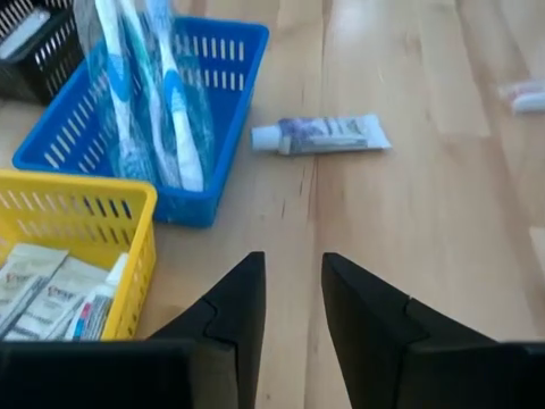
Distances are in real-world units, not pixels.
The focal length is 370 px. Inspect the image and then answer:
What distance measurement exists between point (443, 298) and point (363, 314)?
16.5 cm

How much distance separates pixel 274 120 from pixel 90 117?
13.2cm

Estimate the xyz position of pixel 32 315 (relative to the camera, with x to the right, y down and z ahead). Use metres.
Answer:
(-0.123, 0.057, 0.183)

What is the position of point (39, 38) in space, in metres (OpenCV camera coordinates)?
(-0.168, -0.120, 0.258)

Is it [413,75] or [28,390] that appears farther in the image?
[413,75]

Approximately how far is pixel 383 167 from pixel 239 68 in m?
0.132

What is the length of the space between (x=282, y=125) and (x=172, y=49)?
0.298 ft

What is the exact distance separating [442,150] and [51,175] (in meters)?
0.257

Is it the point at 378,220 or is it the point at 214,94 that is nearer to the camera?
the point at 378,220

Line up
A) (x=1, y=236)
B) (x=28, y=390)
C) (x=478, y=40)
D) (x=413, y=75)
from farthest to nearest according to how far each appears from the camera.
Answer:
(x=478, y=40), (x=413, y=75), (x=1, y=236), (x=28, y=390)

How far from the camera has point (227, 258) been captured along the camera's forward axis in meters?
0.223

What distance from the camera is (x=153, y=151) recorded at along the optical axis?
0.762 feet

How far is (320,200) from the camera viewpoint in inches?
9.79

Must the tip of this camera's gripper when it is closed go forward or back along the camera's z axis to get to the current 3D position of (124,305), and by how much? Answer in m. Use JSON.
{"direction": "forward", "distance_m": 0.045}

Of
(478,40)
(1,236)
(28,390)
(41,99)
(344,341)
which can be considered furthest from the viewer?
(478,40)

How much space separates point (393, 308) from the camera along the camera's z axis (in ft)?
0.231

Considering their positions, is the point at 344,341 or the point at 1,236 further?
the point at 1,236

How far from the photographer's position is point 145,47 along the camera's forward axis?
9.71 inches

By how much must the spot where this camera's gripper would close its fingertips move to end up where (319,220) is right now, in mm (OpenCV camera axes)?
(24, -9, 130)

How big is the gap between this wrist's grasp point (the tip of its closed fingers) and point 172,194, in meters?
0.102

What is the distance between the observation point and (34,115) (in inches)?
11.28

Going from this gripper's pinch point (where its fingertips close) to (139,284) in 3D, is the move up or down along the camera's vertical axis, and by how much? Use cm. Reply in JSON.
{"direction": "down", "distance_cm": 2.0}

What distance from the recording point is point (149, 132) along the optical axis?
237 millimetres

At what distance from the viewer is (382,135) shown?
274mm

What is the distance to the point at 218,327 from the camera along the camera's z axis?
6.4 centimetres

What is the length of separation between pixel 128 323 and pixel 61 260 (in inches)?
2.71

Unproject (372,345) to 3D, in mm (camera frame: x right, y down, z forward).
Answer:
(19, 27, 70)
